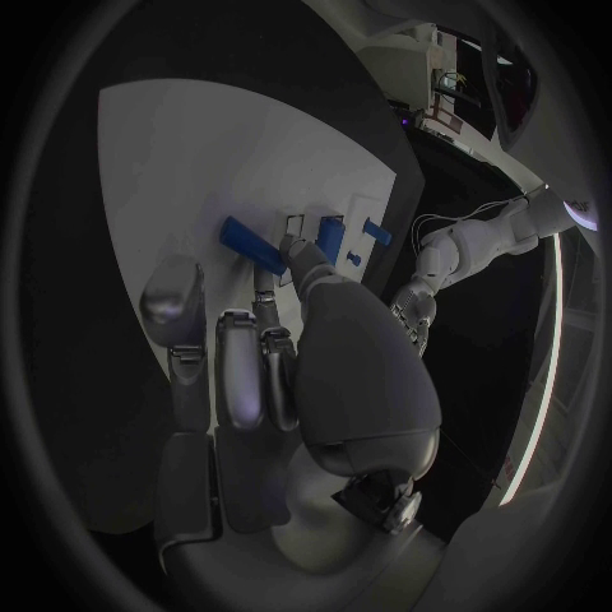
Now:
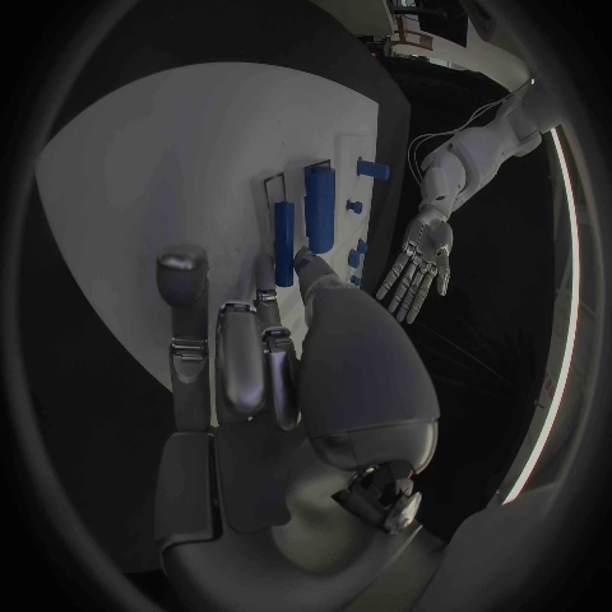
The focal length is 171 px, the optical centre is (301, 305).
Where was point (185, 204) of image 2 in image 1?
[221, 208]
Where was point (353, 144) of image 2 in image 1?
[365, 205]
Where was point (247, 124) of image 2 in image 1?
[287, 163]
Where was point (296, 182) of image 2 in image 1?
[312, 226]
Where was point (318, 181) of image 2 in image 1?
[329, 231]
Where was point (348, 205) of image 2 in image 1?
[349, 256]
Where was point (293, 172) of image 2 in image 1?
[312, 217]
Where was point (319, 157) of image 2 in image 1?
[335, 210]
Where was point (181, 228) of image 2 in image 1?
[212, 226]
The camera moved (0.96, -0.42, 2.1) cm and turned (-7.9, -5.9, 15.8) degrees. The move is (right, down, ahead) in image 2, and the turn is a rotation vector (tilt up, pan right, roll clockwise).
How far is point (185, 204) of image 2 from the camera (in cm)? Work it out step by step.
In image 1: (221, 208)
Lens distortion: too large to triangulate
Depth ≈ 8.1 cm
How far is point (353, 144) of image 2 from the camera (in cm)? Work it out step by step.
In image 1: (365, 205)
Lens distortion: too large to triangulate
Depth ≈ 18.4 cm
